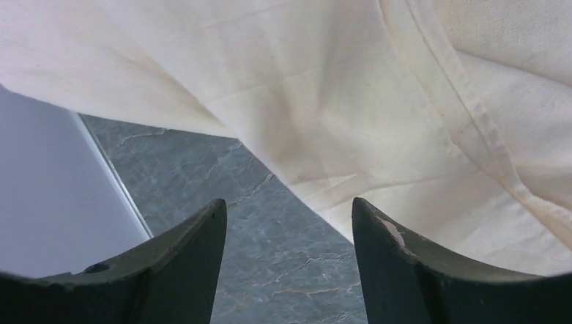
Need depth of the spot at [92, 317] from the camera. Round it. 5 centimetres
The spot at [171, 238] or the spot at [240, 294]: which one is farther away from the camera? The spot at [240, 294]
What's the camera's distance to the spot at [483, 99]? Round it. 17 centimetres
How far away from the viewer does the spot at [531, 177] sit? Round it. 18 centimetres
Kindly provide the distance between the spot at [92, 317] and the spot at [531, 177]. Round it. 21 centimetres
